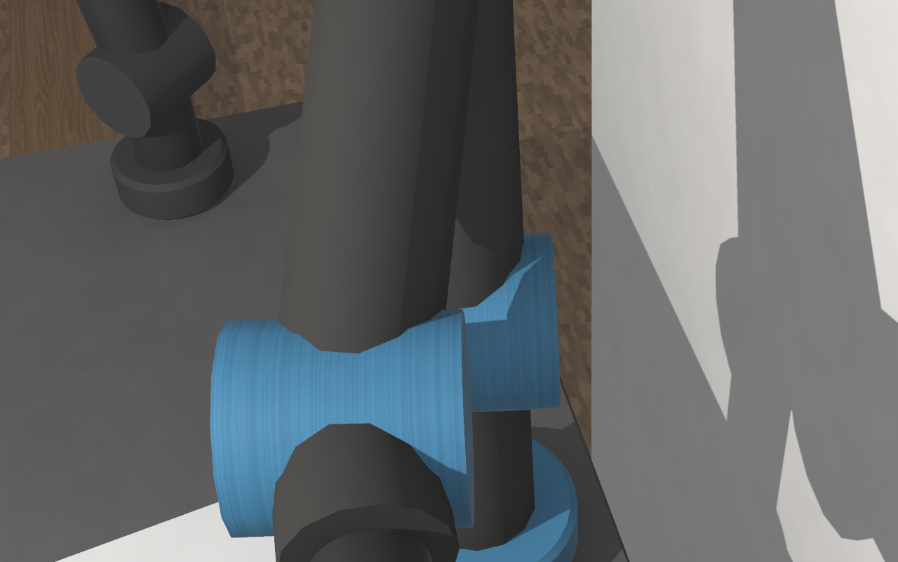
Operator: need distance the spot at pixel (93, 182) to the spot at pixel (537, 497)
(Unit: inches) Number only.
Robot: 18.9
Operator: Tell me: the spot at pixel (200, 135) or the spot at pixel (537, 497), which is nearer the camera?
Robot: spot at pixel (537, 497)
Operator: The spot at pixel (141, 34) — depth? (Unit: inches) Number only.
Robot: 39.7
